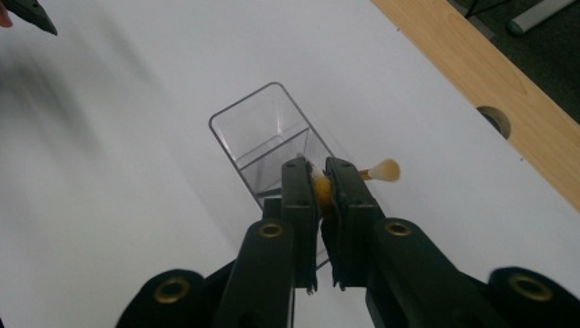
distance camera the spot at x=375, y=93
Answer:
0.330 m
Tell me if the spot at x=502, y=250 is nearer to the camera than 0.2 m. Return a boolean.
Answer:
false
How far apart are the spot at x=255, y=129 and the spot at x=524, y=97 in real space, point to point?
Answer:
0.323 m
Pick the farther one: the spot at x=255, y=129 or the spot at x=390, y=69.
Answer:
the spot at x=390, y=69
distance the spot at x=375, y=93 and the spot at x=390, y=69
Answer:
0.037 m
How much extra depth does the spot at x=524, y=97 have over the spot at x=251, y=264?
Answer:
0.288 m
